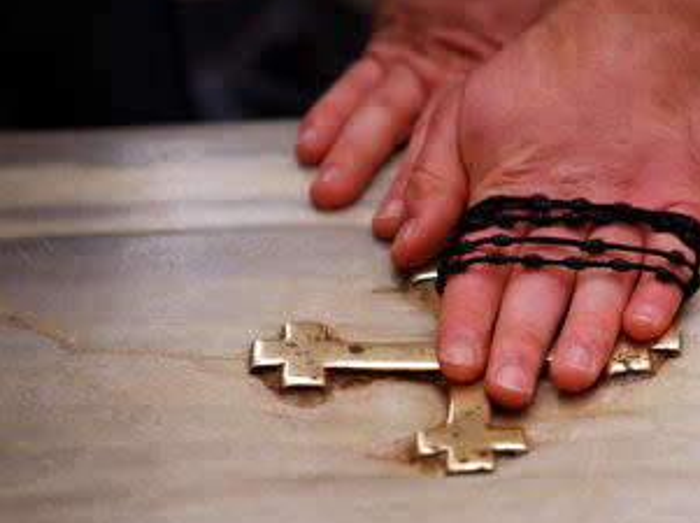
From end to end, how long is the gold cross at 419,359, in cm? Round it. Say it as you would aloud.
fourteen centimetres
From the gold cross at 419,359, how far is the beaded bracelet at 573,219, in cm? Round it. Say it as you would aloud.
seven centimetres
How far back from the lens is the gold cross at 419,359, in cm? Round it. Say it as you would aloud.
fifty-seven centimetres
